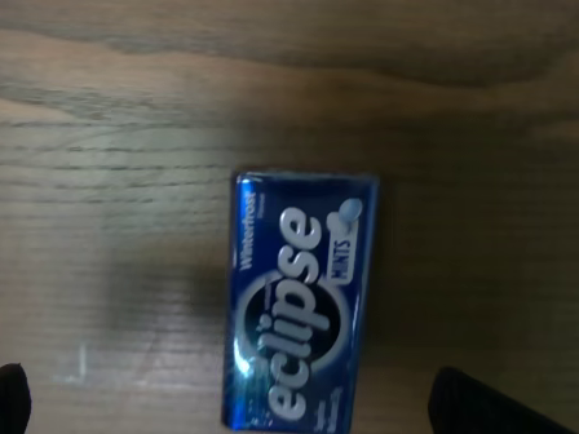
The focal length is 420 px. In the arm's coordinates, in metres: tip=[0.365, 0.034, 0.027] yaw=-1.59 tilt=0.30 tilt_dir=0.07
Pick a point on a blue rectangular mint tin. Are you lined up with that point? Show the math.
Blue rectangular mint tin: at (303, 317)
Going straight down, the gripper lands at: (236, 327)
Error right in the picture: about 0.019 m
Error up in the picture: about 0.004 m
Picture right, in the arm's axes = (cos(yaw), sin(yaw)) = (cos(-1.59), sin(-1.59)) = (-0.019, -1.000)
Picture up, in the arm's axes = (-sin(yaw), cos(yaw)) = (1.000, -0.019)
Move = error right * picture right + error up * picture up = 0.019 * (-0.019, -1.000) + 0.004 * (1.000, -0.019) = (0.004, -0.019) m
Goal = tip + move = (0.365, 0.034) + (0.004, -0.019) = (0.369, 0.015) m
Distance to move = sqrt(0.004^2 + (-0.019)^2) = 0.019 m
Lined up (within 0.02 m)? 0.019 < 0.02, so yes
